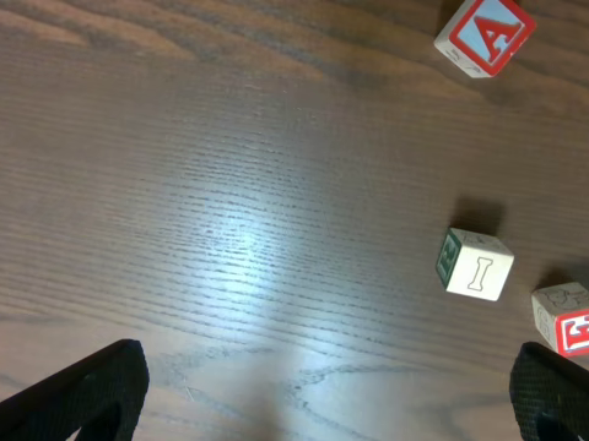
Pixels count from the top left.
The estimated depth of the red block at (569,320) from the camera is 0.217m.
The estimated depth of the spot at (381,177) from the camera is 0.232m.
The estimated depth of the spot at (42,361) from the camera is 0.301m.
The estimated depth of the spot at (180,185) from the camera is 0.246m.
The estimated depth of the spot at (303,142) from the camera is 0.230m.
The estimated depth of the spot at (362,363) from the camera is 0.275m.
